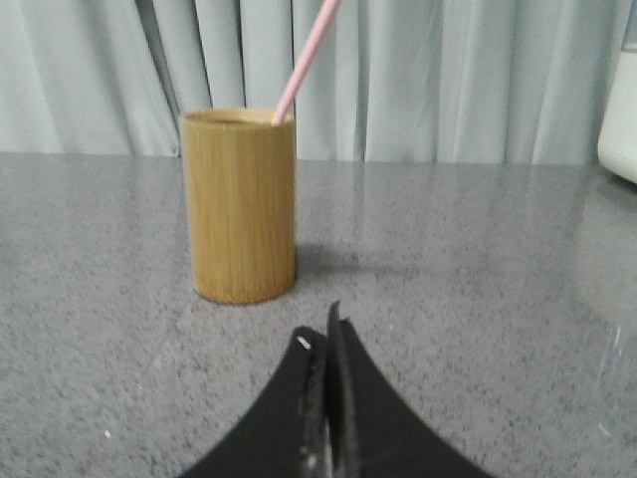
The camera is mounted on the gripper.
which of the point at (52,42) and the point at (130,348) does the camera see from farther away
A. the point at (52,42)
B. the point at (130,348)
A.
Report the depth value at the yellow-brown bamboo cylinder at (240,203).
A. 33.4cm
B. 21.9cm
A.
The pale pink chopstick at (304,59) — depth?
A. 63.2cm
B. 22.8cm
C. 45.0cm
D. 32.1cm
D.
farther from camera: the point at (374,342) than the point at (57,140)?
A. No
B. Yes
A.
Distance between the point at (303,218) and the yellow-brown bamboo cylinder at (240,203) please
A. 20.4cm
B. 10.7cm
A.
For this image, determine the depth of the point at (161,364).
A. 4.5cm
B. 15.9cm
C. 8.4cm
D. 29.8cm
D.
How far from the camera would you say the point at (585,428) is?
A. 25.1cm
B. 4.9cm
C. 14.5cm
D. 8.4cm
A.
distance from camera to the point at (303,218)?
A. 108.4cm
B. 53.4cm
B.
